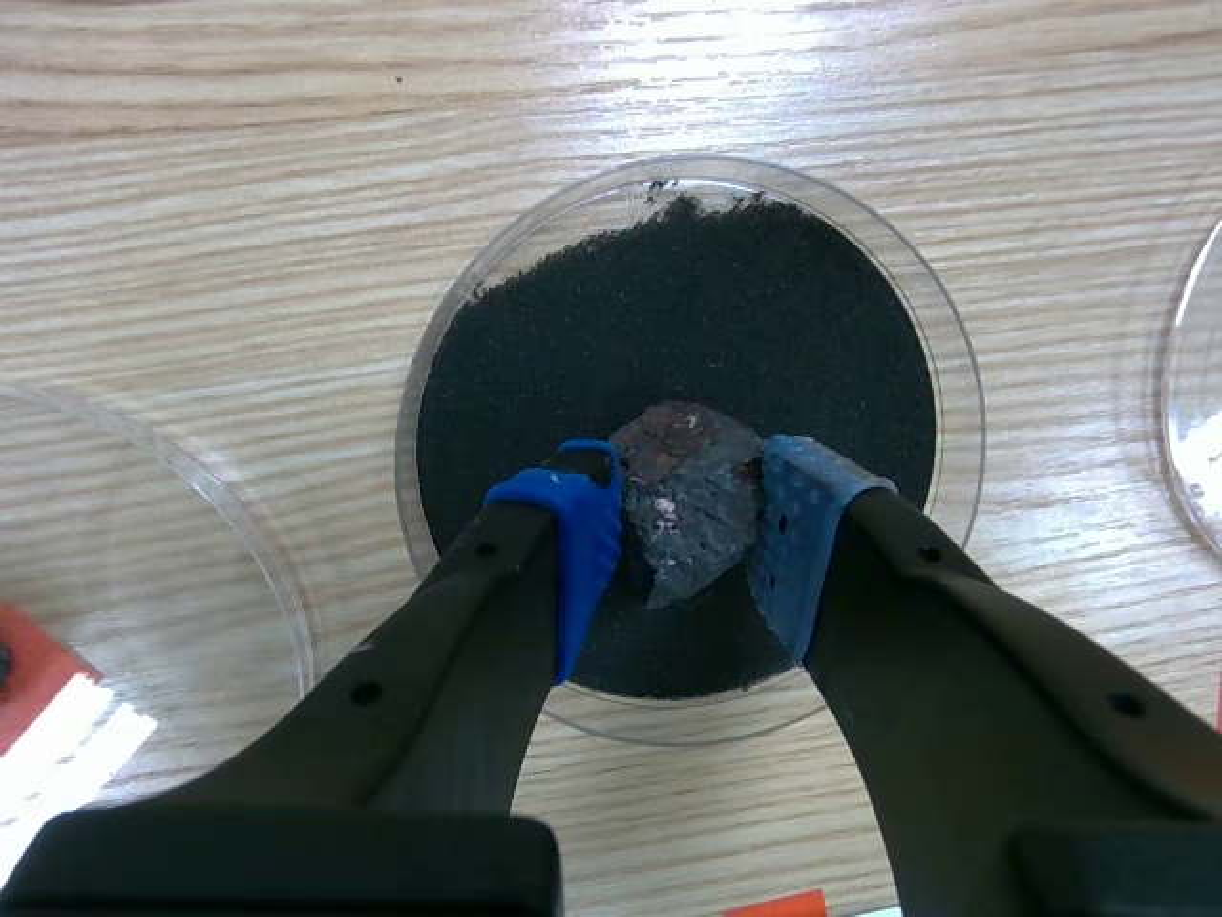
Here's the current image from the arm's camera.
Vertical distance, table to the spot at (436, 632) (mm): 39
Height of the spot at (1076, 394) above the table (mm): 0
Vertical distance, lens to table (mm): 124
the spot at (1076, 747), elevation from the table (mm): 64
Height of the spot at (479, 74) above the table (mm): 0
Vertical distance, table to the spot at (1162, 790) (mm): 72
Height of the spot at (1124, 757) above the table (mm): 68
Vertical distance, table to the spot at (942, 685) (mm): 42
